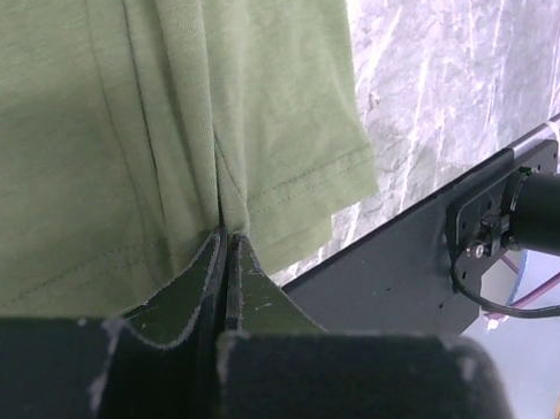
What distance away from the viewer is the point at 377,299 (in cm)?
27.7

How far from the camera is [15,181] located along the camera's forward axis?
0.132 m

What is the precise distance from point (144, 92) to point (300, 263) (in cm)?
11.4

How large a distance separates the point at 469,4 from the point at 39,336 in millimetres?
333

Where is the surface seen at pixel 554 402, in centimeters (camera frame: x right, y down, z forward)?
(37.3, 26.2, 64.7)

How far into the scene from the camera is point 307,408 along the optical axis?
0.101 feet

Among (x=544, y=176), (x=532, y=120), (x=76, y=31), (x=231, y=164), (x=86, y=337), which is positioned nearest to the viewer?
(x=86, y=337)

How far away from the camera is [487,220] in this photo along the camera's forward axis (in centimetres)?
34.4

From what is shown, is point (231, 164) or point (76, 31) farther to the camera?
point (231, 164)

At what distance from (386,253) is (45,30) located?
0.703ft

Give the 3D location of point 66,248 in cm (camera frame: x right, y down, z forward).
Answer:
(-7.2, 1.3, 14.7)

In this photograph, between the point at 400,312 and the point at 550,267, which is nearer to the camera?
the point at 400,312

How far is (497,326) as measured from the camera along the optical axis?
0.421 metres

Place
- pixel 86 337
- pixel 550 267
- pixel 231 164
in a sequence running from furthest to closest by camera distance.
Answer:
pixel 550 267 > pixel 231 164 > pixel 86 337

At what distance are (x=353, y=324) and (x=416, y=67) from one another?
154 millimetres

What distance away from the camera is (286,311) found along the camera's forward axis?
85 mm

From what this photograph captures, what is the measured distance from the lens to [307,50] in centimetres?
20.2

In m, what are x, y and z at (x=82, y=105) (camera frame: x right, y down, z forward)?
(-0.065, -0.034, 0.142)

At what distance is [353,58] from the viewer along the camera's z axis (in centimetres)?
22.4

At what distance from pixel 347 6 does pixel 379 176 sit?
0.308ft

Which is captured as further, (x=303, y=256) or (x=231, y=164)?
(x=303, y=256)

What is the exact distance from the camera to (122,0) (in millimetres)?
143

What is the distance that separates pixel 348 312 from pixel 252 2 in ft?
0.557
